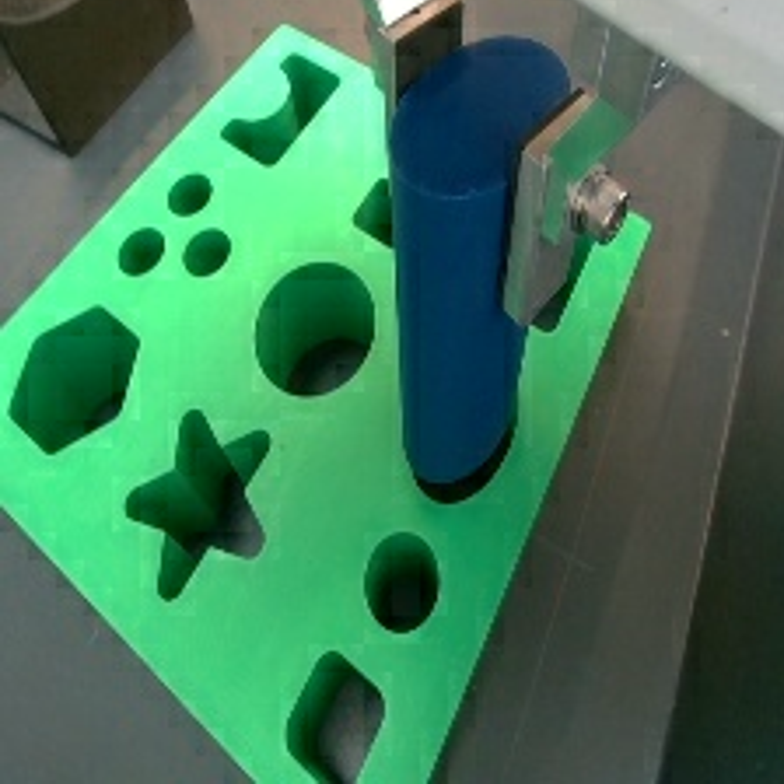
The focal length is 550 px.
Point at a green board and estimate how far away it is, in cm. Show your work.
Position in the image: (194, 435)
Edges: (50, 279), (524, 543)
Size in the image = √((524 - 50)² + (543 - 279)²) = 543 px
Physical size ≈ 23.0 cm
Depth = focal length × physical size / size in the image = 550 × 23.0 / 543 = 23.3 cm
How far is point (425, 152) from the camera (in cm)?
12.1
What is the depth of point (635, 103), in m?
0.10
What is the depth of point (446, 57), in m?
0.14
